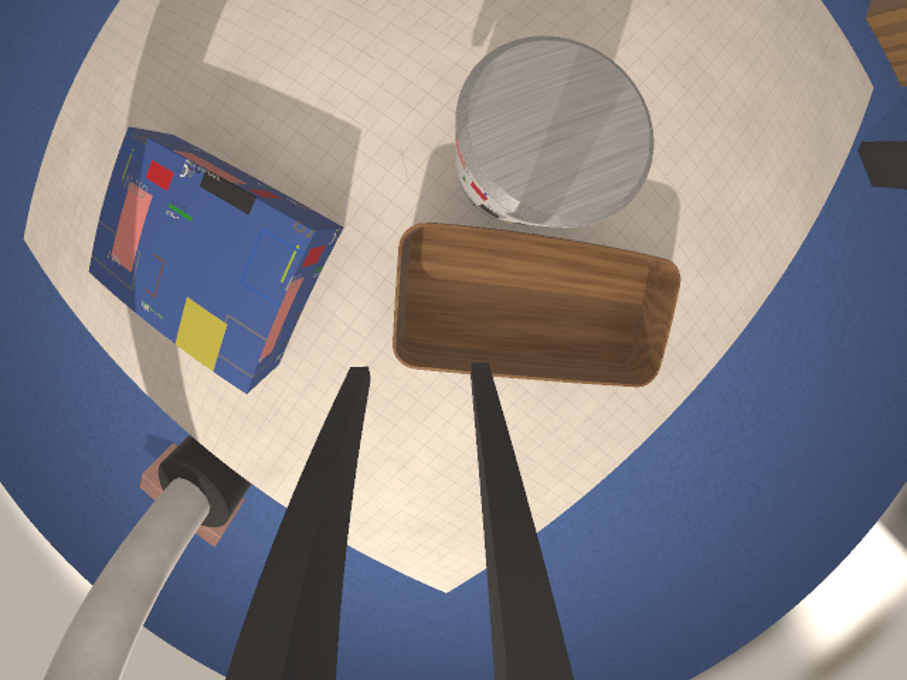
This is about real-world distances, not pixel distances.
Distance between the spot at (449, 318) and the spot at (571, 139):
149 mm
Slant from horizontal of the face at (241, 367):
0 degrees
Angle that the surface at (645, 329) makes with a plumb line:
0 degrees
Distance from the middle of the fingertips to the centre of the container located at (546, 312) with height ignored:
61 mm
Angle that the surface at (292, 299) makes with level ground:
90 degrees
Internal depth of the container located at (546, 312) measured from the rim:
39 mm
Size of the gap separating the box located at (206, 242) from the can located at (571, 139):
78 mm
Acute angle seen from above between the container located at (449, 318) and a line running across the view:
6 degrees
